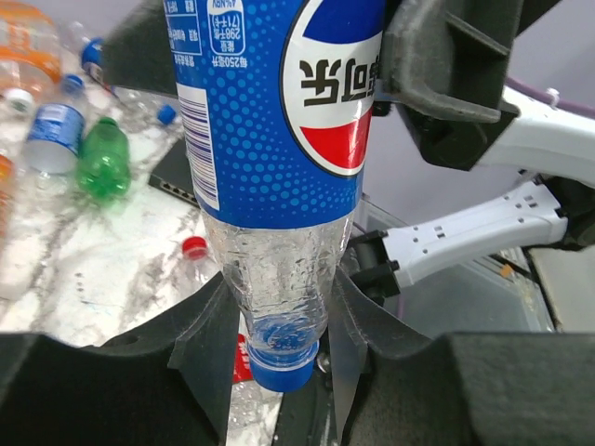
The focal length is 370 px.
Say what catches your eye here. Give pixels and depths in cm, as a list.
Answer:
- small green bottle (104, 160): 43.9 cm

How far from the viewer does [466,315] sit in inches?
27.42

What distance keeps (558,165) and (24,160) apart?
0.582 metres

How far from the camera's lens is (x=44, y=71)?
0.500 metres

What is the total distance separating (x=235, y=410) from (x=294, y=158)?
0.211 feet

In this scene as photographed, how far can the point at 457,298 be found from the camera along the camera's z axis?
71.8 cm

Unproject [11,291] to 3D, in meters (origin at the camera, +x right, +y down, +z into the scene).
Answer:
(-0.296, 0.065, 0.369)

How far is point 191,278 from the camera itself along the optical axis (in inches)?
18.68

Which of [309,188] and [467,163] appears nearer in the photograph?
[309,188]

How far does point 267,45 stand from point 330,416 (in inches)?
2.80

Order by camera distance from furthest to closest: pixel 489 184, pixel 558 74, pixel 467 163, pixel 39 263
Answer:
1. pixel 489 184
2. pixel 558 74
3. pixel 39 263
4. pixel 467 163

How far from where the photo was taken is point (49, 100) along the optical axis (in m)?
0.510

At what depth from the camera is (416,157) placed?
69.0 cm

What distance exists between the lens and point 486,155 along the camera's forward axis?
29.2 centimetres

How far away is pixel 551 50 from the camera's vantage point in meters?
0.557

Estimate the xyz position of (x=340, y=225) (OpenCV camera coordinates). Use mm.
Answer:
(12, -1, 108)

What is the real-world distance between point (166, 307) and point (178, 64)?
39.9 cm

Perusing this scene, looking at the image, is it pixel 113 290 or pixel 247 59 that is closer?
pixel 247 59
